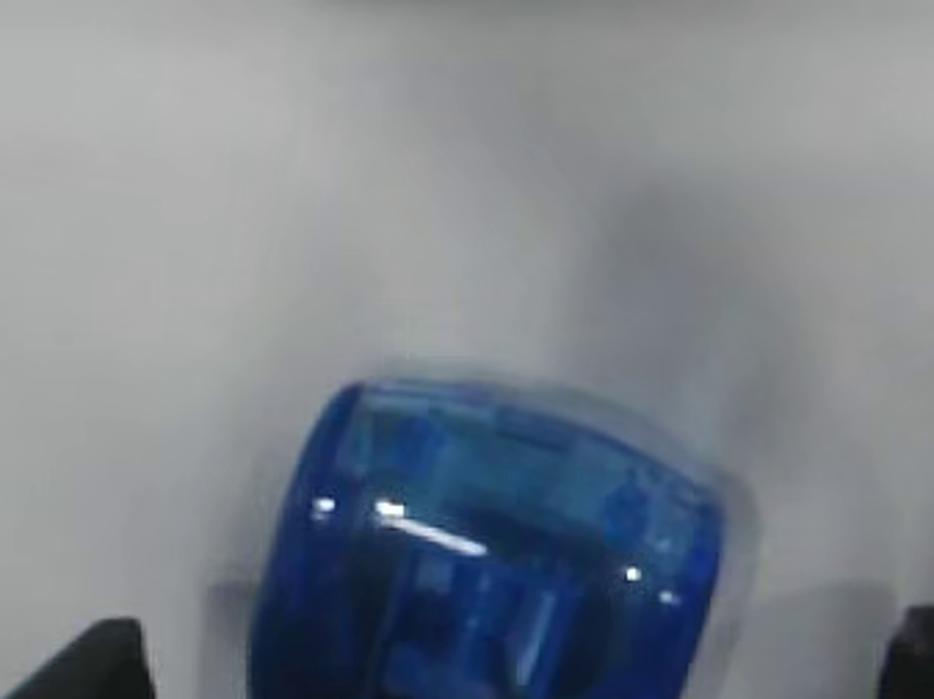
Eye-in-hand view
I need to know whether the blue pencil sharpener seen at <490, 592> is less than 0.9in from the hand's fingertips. yes
